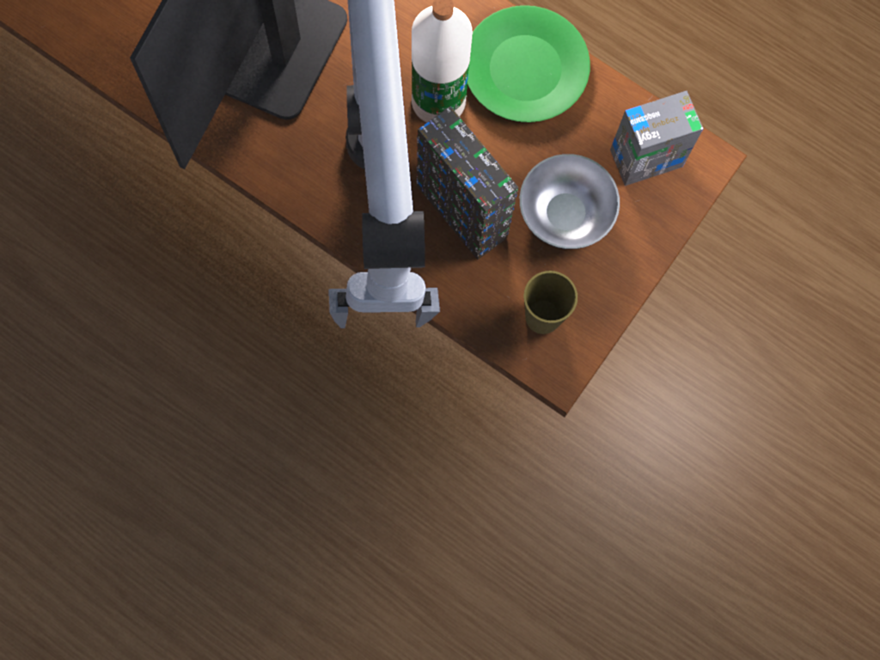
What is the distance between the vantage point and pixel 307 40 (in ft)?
6.991

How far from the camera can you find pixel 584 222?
2.068 meters

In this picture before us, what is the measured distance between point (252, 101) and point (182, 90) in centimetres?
32.0

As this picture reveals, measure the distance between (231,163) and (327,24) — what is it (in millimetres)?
284

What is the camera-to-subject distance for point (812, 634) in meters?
2.666

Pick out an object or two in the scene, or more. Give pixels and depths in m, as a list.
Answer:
- plate [528,64]: 2.135 m

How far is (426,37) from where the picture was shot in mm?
1865

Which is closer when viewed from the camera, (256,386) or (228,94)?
(228,94)

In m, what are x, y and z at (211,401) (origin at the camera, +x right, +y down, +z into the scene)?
(-0.483, 0.152, 2.761)

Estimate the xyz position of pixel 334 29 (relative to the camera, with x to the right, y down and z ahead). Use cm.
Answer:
(-17.2, -49.2, 213.7)

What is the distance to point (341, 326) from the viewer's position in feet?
6.141

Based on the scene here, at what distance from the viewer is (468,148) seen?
1.858 metres

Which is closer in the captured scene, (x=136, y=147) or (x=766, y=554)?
(x=766, y=554)

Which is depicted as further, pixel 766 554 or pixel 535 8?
pixel 766 554

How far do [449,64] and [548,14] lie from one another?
317 mm

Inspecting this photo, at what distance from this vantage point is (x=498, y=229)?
6.492 feet

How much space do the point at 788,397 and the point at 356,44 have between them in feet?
4.931

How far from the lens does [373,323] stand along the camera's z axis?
2.812 metres
